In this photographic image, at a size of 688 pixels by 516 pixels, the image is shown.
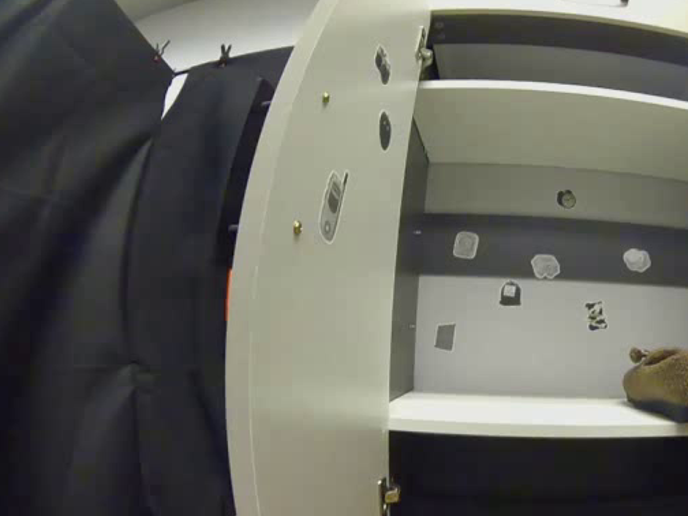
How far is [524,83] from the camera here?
546 mm

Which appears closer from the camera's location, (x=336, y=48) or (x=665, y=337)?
(x=336, y=48)

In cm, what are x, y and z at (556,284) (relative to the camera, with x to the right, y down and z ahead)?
(37.2, 4.6, 70.6)

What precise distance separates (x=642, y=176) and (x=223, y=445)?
1224 millimetres

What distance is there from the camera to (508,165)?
77.5cm

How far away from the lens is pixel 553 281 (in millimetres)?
709

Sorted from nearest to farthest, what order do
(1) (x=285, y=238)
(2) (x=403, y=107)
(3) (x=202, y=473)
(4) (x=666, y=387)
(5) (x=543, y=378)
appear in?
(1) (x=285, y=238) → (4) (x=666, y=387) → (2) (x=403, y=107) → (5) (x=543, y=378) → (3) (x=202, y=473)

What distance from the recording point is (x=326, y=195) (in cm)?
30.7

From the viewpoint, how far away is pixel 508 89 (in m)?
0.55

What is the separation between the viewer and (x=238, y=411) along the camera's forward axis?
201 mm

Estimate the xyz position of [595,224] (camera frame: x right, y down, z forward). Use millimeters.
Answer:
(446, -86, 701)

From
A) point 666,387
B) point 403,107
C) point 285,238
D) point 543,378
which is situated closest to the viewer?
point 285,238

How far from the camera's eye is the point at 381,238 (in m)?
0.44

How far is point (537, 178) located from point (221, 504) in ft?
3.90

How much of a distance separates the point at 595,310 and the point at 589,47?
1.790 ft

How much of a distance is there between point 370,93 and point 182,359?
90.1 cm

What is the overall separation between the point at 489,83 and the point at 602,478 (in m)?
0.76

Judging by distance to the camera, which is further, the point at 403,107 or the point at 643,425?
the point at 403,107

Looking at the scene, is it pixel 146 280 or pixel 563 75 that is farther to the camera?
pixel 146 280

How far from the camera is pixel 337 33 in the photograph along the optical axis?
299 mm

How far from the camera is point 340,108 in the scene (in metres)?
0.32

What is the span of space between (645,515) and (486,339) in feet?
1.45

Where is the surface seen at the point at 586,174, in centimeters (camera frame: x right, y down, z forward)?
(43.5, -19.9, 72.3)
